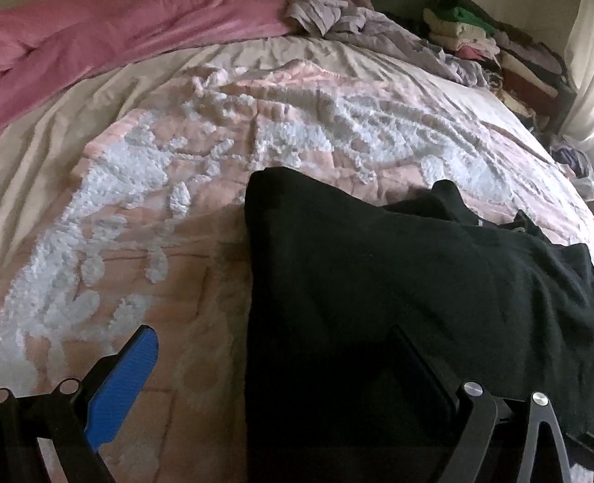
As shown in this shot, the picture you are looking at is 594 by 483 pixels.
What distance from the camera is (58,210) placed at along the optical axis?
0.150 metres

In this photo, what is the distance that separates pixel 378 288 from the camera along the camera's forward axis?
0.412 feet

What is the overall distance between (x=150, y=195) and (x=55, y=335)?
4.37 inches

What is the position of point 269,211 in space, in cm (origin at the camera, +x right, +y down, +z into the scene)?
(-1.3, -1.4, 13.5)

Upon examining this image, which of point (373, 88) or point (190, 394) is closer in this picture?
point (190, 394)

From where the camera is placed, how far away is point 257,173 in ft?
0.494

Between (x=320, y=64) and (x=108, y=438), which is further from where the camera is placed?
(x=320, y=64)

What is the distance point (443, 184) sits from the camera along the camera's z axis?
0.208 metres

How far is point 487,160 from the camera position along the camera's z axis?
32.1cm

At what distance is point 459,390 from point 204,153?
234 mm

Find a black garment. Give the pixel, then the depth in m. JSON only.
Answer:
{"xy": [407, 290], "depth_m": 0.127}

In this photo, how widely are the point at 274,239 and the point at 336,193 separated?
5.0 cm

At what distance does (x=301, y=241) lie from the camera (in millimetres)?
130

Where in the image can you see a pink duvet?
[55,48]

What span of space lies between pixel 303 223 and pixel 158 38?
22.61 inches

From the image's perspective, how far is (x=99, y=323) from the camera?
116 millimetres

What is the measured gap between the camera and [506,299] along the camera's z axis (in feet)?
0.496

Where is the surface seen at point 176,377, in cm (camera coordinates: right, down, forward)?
(-5.5, 6.4, 11.1)

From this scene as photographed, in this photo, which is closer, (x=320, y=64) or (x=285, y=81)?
(x=285, y=81)
